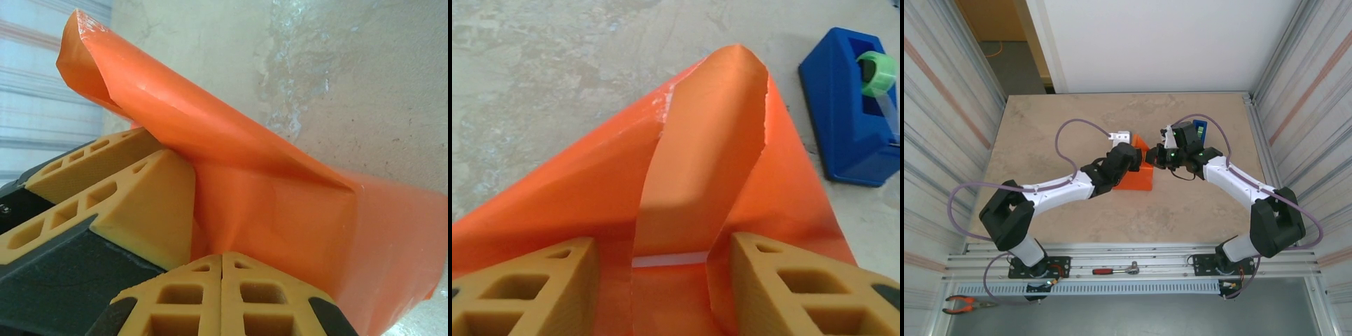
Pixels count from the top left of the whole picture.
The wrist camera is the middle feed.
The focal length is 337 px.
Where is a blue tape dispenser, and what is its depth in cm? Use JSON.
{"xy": [856, 116], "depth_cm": 30.5}
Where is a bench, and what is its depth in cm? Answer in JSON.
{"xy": [516, 52], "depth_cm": 31.7}
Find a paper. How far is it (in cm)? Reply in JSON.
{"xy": [705, 121], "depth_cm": 8.1}
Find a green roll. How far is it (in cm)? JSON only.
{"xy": [876, 69], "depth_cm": 31.5}
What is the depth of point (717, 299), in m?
0.091
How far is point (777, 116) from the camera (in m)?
0.084
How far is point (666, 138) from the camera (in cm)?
8.1
